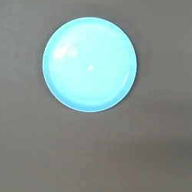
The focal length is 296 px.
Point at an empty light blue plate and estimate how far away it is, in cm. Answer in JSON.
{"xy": [89, 64], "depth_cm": 59.2}
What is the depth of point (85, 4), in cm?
58.4
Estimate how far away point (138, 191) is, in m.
0.639
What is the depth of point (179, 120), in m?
0.622
